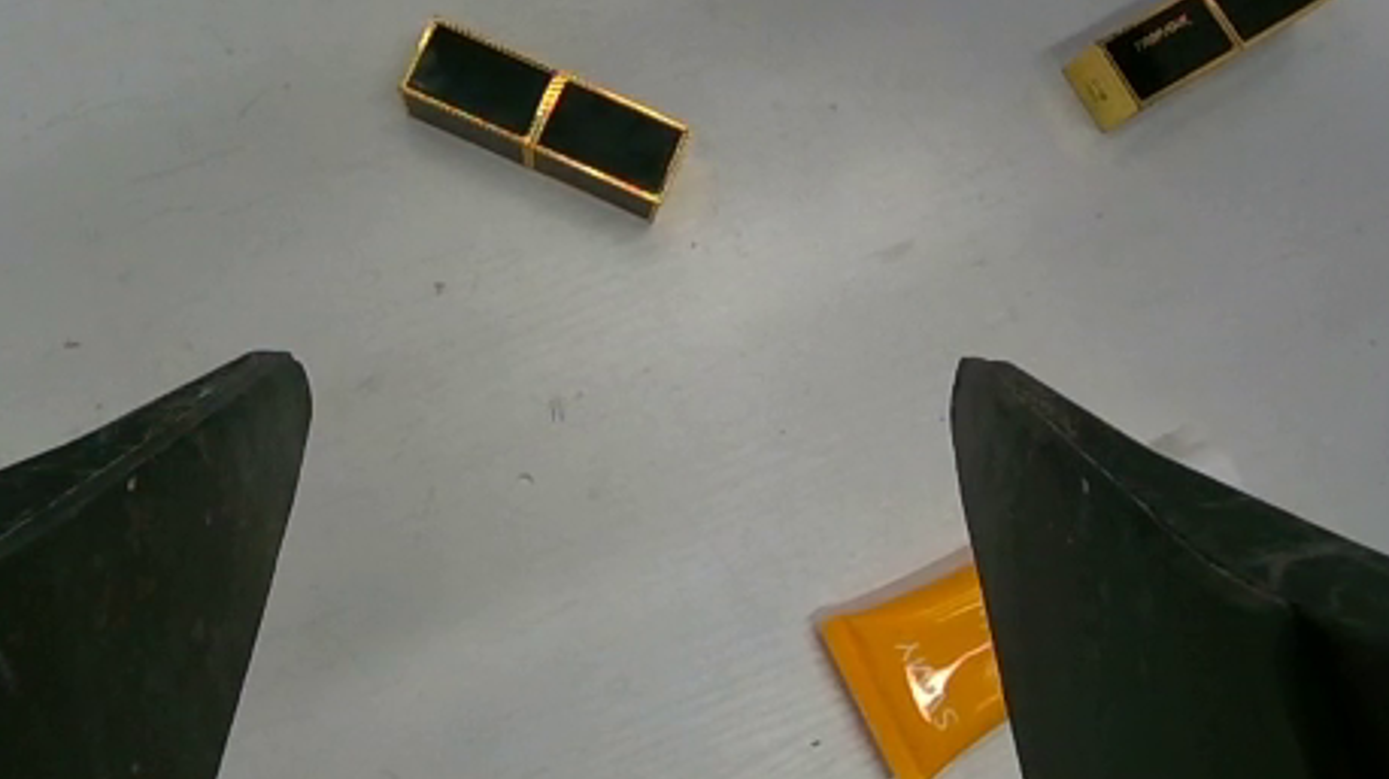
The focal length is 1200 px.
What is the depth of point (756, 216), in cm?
33.0
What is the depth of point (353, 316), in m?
0.32
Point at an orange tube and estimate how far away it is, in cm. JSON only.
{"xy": [914, 656], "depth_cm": 29.7}
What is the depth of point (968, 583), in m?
0.30
